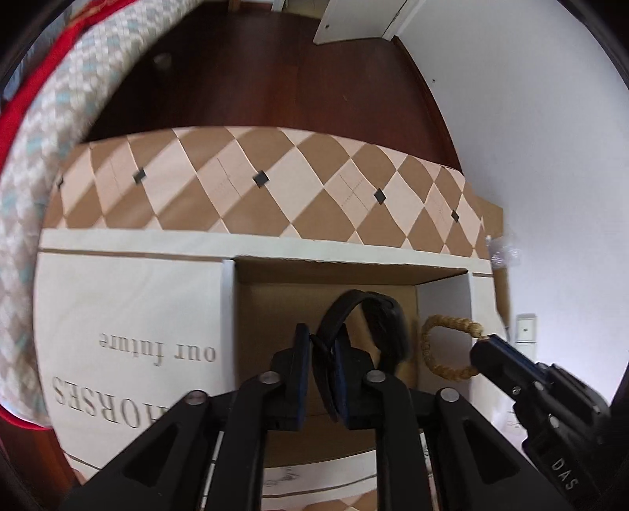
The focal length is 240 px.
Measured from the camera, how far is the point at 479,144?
768 millimetres

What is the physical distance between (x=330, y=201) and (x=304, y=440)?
0.660ft

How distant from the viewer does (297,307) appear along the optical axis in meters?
0.193

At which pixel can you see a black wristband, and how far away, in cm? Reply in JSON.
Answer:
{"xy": [374, 318], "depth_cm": 13.0}

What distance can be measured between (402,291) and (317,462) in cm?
17.0

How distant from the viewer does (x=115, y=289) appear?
15.0cm

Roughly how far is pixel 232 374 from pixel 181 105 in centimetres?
97.0

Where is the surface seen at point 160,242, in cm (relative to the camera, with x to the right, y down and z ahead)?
(-13.0, -2.0, 16.9)

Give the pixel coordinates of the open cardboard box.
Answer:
(354,271)

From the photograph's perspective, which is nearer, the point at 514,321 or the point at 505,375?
the point at 505,375

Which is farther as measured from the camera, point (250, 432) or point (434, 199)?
point (434, 199)

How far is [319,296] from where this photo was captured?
0.200 meters

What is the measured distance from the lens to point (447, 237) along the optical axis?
10.35 inches

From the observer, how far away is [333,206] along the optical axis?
8.72 inches

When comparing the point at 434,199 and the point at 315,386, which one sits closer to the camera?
the point at 315,386

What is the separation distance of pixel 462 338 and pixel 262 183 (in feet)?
0.718

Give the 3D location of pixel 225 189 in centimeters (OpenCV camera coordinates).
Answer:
(-8.0, -6.8, 19.4)

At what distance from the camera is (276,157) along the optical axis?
0.214 metres

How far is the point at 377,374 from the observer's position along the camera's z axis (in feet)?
0.263
